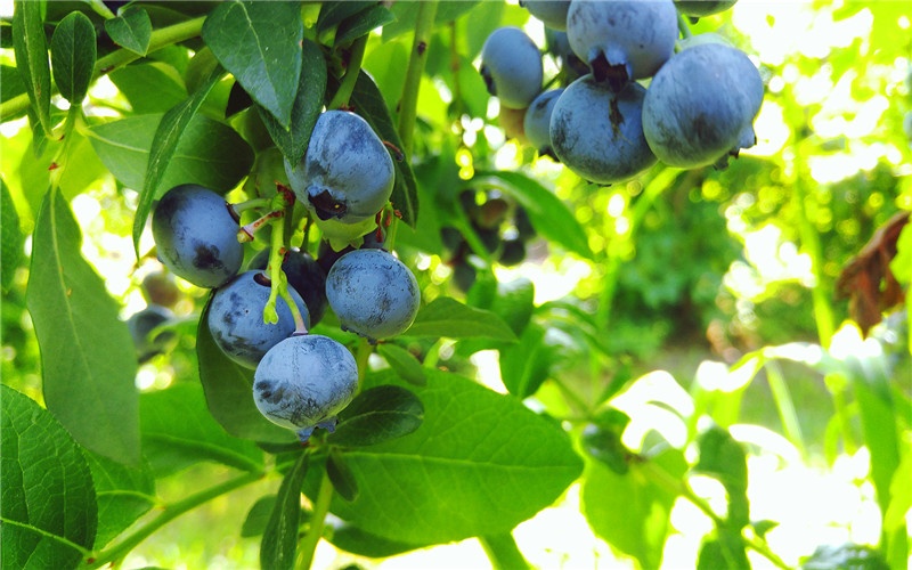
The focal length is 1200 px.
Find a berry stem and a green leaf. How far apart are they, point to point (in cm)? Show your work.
Berry stem: pixel (349, 75), depth ≈ 16.2 cm
Green leaf: pixel (81, 339), depth ≈ 17.3 cm
Offset in the image plane ≈ 5.4 cm
Depth offset = 17.3 - 16.2 = 1.1 cm
Distance = sqrt(offset in the image plane^2 + depth offset^2) = sqrt(5.4^2 + 1.1^2) = 5.5 cm
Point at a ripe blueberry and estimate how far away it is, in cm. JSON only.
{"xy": [343, 170], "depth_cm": 14.7}
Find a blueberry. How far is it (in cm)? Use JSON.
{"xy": [702, 106], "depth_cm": 14.6}
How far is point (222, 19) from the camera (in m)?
0.155
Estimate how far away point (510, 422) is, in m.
0.204
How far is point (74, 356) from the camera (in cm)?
17.2
